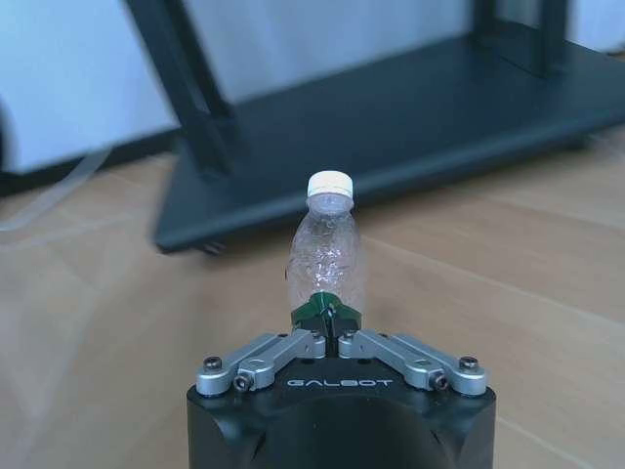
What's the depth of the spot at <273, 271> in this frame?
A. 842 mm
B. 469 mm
B
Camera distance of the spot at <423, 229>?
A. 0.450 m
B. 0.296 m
A
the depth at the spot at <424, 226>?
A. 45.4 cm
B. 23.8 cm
A
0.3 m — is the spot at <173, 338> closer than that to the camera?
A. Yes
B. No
B
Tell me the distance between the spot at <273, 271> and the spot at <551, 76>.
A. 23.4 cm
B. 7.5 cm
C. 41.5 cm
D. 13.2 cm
C
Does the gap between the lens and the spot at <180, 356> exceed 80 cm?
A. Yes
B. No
B
